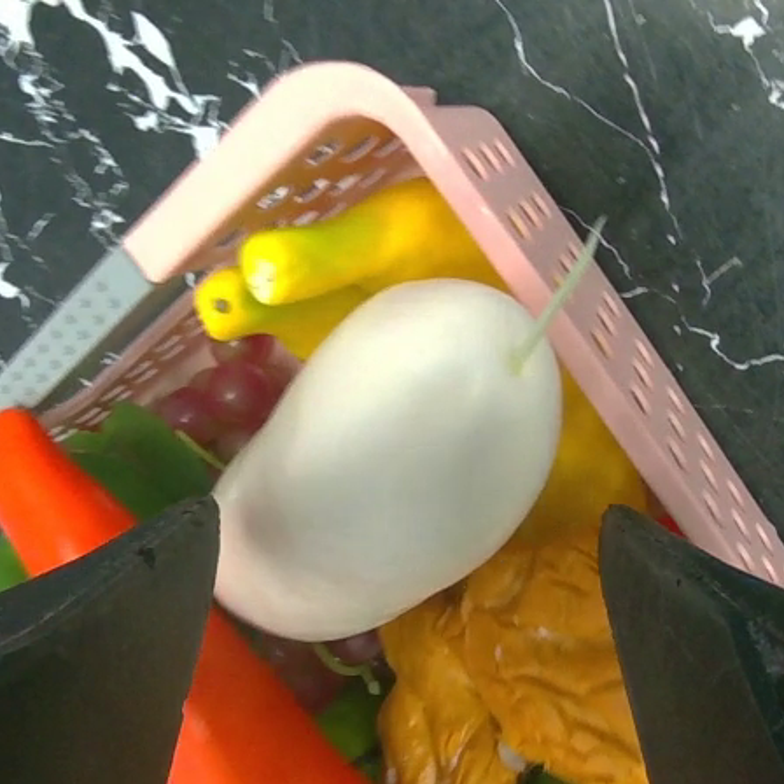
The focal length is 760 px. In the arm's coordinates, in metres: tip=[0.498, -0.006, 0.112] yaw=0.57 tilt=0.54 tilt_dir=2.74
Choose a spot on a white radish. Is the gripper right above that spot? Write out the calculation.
White radish: pixel (389, 455)
Going straight down, the gripper lands at: (404, 517)
Error right in the picture ≈ 0.001 m
Error up in the picture ≈ 0.021 m
Picture right, in the arm's axes = (cos(yaw), sin(yaw)) = (cos(0.57), sin(0.57)) = (0.842, 0.540)
Picture up, in the arm's axes = (-sin(yaw), cos(yaw)) = (-0.540, 0.842)
Move = error right × picture right + error up × picture up = 0.001 × (0.842, 0.540) + 0.021 × (-0.540, 0.842) = (-0.010, 0.018) m
Target = tip + move = (0.498, -0.006) + (-0.010, 0.018) = (0.488, 0.012) m
Length of the move = √((-0.010)² + 0.018²) = 0.021 m
Lined up (within 0.02 m)? 0.021 ≥ 0.02, so no
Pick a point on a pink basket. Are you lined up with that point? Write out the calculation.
Pink basket: pixel (301, 105)
Going straight down, the gripper lands at: (404, 517)
Error right in the picture ≈ -0.020 m
Error up in the picture ≈ 0.075 m
Picture right, in the arm's axes = (cos(yaw), sin(yaw)) = (cos(0.57), sin(0.57)) = (0.842, 0.540)
Picture up, in the arm's axes = (-sin(yaw), cos(yaw)) = (-0.540, 0.842)
Move = error right × picture right + error up × picture up = -0.020 × (0.842, 0.540) + 0.075 × (-0.540, 0.842) = (-0.057, 0.052) m
Target = tip + move = (0.498, -0.006) + (-0.057, 0.052) = (0.441, 0.046) m
Length of the move = √((-0.057)² + 0.052²) = 0.077 m
Lined up (within 0.02 m)? 0.077 ≥ 0.02, so no
